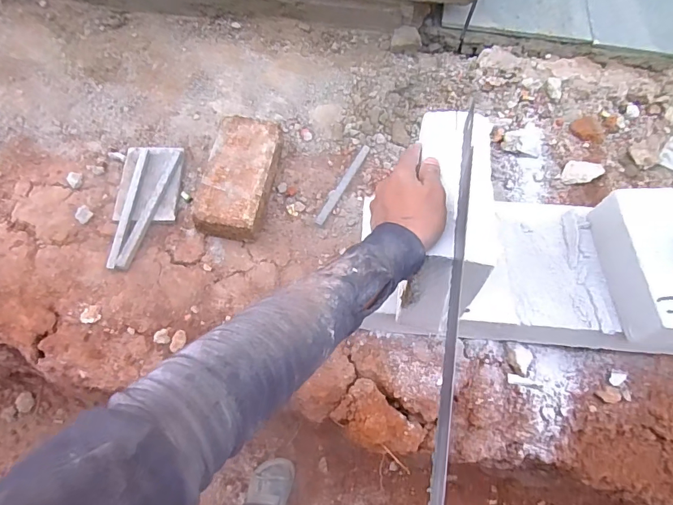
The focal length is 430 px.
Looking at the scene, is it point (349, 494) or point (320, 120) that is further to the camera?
point (349, 494)

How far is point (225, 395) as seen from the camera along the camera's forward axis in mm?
264

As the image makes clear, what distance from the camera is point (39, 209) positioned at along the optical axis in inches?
28.39

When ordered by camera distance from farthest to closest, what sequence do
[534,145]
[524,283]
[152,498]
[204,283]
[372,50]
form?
1. [372,50]
2. [534,145]
3. [204,283]
4. [524,283]
5. [152,498]

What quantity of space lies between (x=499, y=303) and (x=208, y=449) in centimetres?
46.0

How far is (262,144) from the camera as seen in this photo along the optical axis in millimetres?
715

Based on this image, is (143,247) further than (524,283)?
Yes

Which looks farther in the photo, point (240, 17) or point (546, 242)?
point (240, 17)

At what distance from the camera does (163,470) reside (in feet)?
0.730

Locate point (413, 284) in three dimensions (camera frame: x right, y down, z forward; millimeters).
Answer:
(83, 34, 459)

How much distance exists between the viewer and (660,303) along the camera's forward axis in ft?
1.664

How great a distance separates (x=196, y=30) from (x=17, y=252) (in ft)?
1.795

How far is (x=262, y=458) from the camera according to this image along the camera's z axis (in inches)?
47.40

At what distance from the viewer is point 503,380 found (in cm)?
62.4

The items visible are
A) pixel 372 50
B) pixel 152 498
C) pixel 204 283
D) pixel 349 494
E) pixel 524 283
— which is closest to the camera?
pixel 152 498

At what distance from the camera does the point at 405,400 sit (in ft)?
1.969

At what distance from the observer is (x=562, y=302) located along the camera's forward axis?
0.587m

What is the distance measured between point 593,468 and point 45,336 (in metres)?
0.888

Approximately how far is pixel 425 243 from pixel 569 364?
423mm

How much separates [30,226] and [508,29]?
94.8 centimetres

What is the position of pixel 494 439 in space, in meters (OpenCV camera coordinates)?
(0.246, 0.291, 0.664)

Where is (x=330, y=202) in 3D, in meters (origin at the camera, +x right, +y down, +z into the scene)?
(-0.010, -0.088, 0.753)

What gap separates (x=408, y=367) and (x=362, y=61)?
0.605 metres
